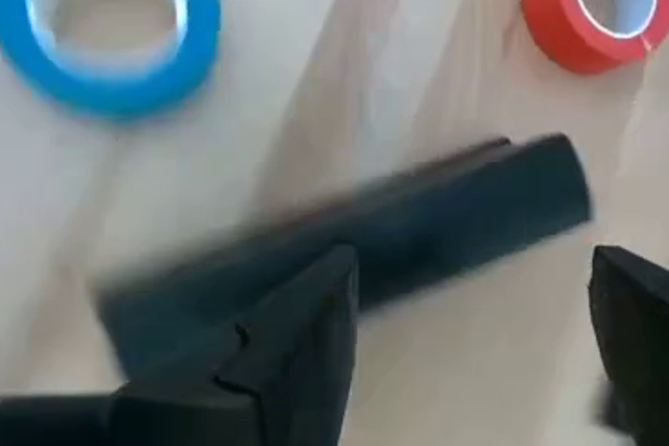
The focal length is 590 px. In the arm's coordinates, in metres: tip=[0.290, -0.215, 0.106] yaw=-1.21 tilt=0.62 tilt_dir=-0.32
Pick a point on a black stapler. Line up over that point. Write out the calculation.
Black stapler: pixel (372, 237)
Going straight down, the gripper lands at: (319, 250)
Error right in the image ≈ 0.005 m
Error up in the image ≈ 0.005 m
Image right, in the arm's axes = (cos(yaw), sin(yaw)) = (cos(-1.21), sin(-1.21)) = (0.353, -0.936)
Image up, in the arm's axes = (-sin(yaw), cos(yaw)) = (0.936, 0.353)
Move = error right × image right + error up × image up = 0.005 × (0.353, -0.936) + 0.005 × (0.936, 0.353) = (0.006, -0.003) m
New position = tip + move = (0.290, -0.215) + (0.006, -0.003) = (0.296, -0.218) m
Length of the move = √(0.006² + (-0.003)²) = 0.007 m
Lined up already (within 0.02 m)? 0.007 < 0.02, so yes
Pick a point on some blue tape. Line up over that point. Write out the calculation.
Blue tape: pixel (102, 6)
Going straight down, the gripper lands at: (319, 250)
Error right in the image ≈ -0.073 m
Error up in the image ≈ 0.079 m
Image right, in the arm's axes = (cos(yaw), sin(yaw)) = (cos(-1.21), sin(-1.21)) = (0.353, -0.936)
Image up, in the arm's axes = (-sin(yaw), cos(yaw)) = (0.936, 0.353)
Move = error right × image right + error up × image up = -0.073 × (0.353, -0.936) + 0.079 × (0.936, 0.353) = (0.048, 0.096) m
New position = tip + move = (0.290, -0.215) + (0.048, 0.096) = (0.338, -0.119) m
Length of the move = √(0.048² + 0.096²) = 0.107 m
Lined up already (within 0.02 m)? 0.107 ≥ 0.02, so no
